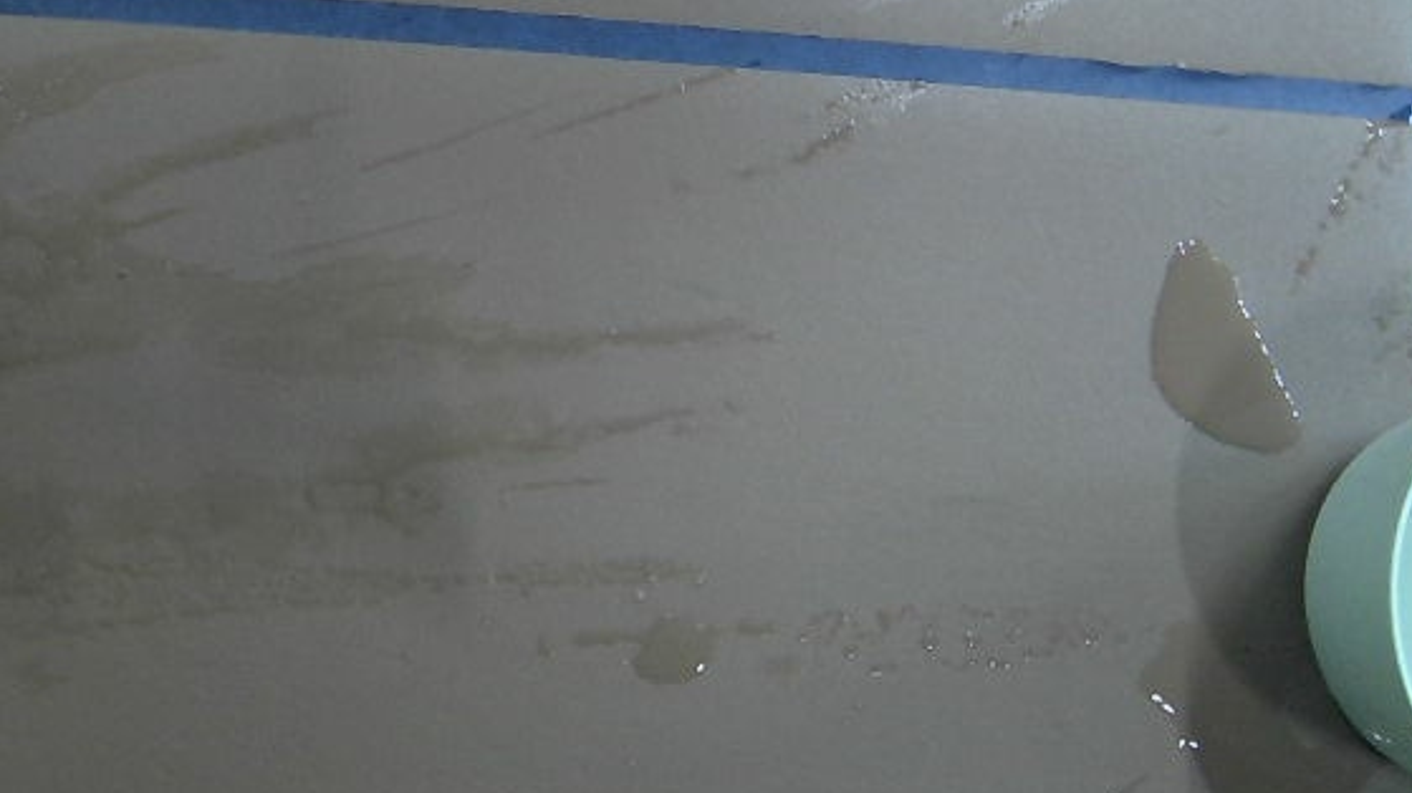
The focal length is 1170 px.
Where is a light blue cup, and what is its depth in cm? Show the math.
Position in the image: (1377, 559)
Edge pixels: (1376, 440), (1376, 748)
Size in pixels = 748 - 440 = 308 px
True size ≈ 7.8 cm
Distance from the camera = focal length * true size / size in pixels = 1170 * 7.8 / 308 = 29.6 cm
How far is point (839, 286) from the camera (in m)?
0.30
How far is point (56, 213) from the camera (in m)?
0.27
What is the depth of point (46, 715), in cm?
26.4
